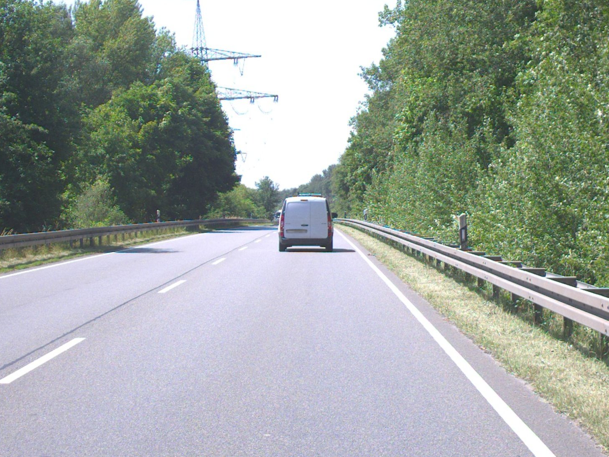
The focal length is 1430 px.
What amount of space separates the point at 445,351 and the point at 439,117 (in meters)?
42.5

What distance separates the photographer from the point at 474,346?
1515 centimetres

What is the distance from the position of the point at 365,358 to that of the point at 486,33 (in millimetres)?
34309

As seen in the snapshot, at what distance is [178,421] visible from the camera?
9.85 m

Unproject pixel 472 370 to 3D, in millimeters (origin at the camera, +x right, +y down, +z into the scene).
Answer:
(1522, 1280, 12907)

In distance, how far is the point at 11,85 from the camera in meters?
46.6

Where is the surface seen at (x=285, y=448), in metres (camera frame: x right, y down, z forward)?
(-0.12, 1.35, 8.88)

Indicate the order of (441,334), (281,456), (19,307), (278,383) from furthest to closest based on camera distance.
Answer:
1. (19,307)
2. (441,334)
3. (278,383)
4. (281,456)

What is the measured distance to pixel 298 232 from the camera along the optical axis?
1754 inches

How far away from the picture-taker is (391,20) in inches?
2025

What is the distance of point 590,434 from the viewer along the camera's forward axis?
9.29 m

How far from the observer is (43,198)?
46.2 metres

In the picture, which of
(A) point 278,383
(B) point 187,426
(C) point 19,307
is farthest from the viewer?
(C) point 19,307

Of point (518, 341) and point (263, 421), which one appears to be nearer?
point (263, 421)

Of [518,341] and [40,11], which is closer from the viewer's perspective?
[518,341]

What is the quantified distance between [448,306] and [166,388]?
366 inches

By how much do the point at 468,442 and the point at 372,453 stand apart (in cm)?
73

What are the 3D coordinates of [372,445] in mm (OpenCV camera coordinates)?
(424, 1356, 8960)

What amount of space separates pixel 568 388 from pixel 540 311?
18.6ft

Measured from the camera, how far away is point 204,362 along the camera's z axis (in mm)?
13449

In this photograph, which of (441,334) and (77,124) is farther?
(77,124)

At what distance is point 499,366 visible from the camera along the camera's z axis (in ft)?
43.4

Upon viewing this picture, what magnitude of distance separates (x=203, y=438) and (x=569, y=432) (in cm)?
243
